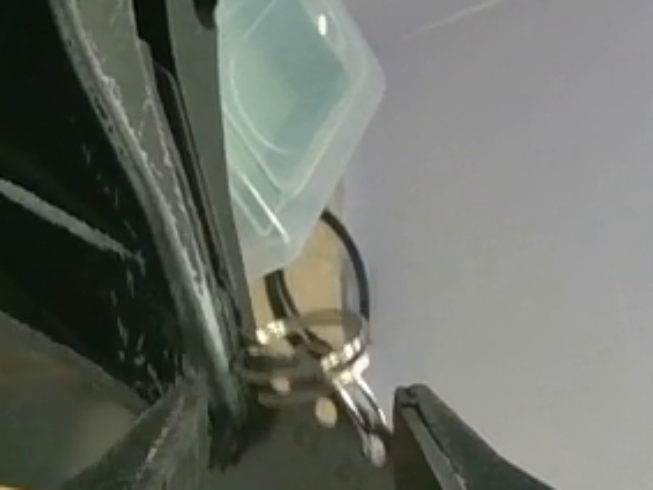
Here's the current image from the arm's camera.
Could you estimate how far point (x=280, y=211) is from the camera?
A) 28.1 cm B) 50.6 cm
B
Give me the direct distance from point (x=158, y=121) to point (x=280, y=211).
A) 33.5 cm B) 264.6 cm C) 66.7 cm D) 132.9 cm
A
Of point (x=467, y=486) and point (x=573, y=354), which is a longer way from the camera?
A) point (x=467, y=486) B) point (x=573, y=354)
B
